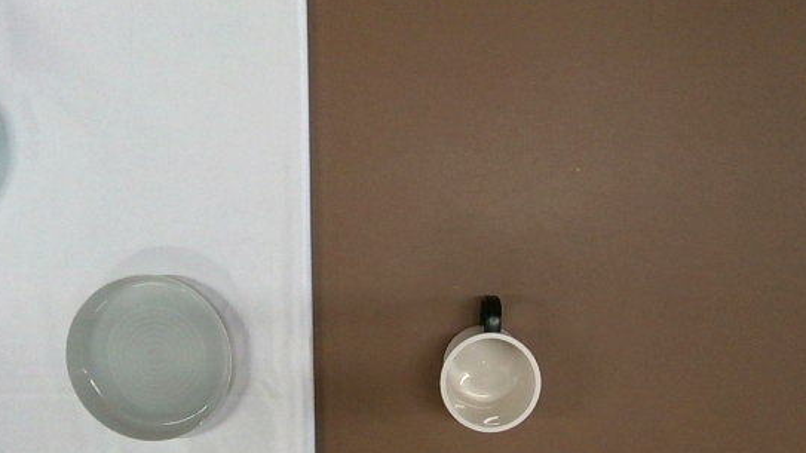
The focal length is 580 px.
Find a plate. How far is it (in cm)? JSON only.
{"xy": [147, 340], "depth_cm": 62.7}
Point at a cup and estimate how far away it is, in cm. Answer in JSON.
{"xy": [492, 379], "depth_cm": 61.5}
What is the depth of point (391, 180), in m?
0.607
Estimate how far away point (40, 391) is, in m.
0.645
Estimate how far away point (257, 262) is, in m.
0.620
